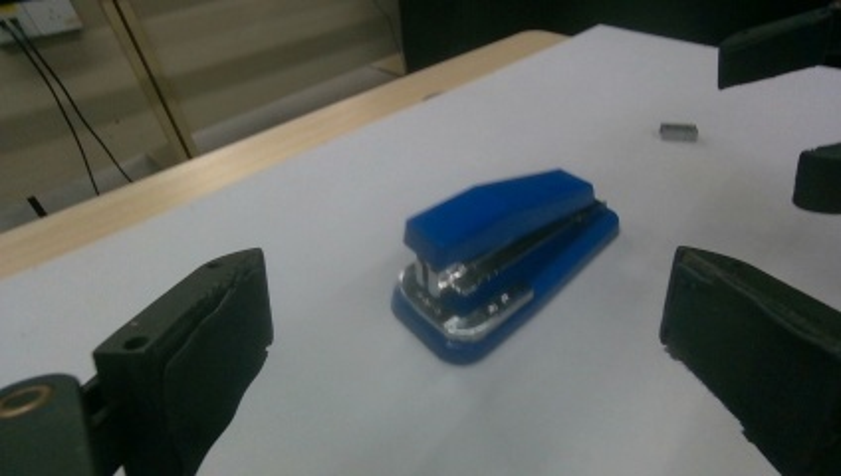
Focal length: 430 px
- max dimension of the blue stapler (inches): 4.4
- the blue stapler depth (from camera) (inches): 7.4
